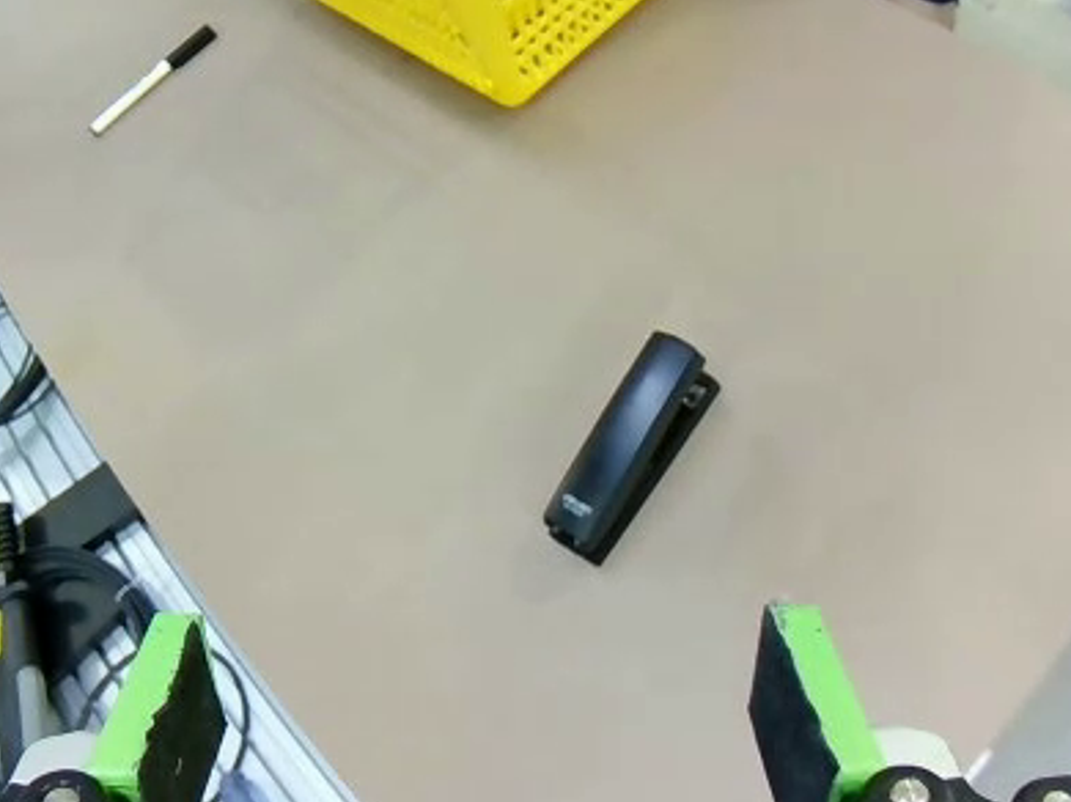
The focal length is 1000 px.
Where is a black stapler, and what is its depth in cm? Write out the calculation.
Pixel: (668, 391)
Edges: (564, 545), (693, 350)
Size in pixels = sqrt((693 - 564)^2 + (545 - 350)^2) = 234 px
Physical size: about 11.5 cm
Depth = focal length * physical size / size in pixels = 1000 * 11.5 / 234 = 49.1 cm
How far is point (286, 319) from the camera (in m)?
0.642
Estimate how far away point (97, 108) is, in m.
0.830
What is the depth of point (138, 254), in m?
0.716
